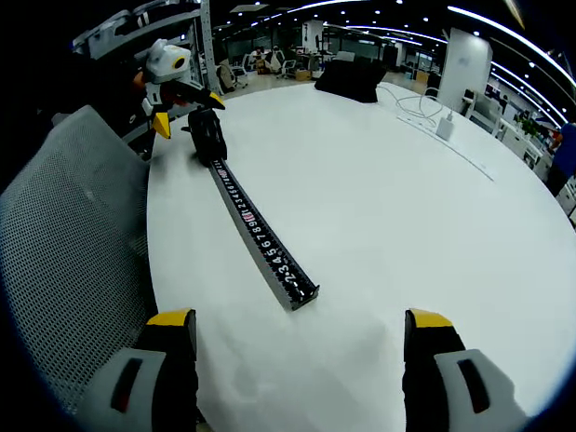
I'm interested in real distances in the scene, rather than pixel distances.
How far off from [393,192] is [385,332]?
174 mm

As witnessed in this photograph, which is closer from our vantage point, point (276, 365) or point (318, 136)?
point (276, 365)

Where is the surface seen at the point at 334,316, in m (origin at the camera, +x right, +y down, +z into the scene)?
(0.037, 0.080, 0.140)

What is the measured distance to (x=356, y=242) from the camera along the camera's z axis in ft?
0.608

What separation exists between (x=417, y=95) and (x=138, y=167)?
3.706 feet

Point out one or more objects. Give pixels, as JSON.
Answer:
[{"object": "grey mesh chair", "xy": [73, 243]}]

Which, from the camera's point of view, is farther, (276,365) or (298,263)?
(298,263)

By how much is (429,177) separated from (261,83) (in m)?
4.890

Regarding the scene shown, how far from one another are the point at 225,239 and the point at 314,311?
114mm

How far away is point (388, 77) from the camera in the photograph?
13.116 ft

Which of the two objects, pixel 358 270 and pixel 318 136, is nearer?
pixel 358 270

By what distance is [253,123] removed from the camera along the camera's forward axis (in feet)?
1.300

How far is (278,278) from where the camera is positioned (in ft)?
0.495

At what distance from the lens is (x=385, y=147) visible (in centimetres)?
30.7

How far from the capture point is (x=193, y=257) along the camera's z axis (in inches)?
7.26

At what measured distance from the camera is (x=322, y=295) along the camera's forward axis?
0.153 m

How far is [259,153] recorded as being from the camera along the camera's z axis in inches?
12.00

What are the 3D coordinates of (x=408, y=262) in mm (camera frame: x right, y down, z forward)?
(119, 45, 165)
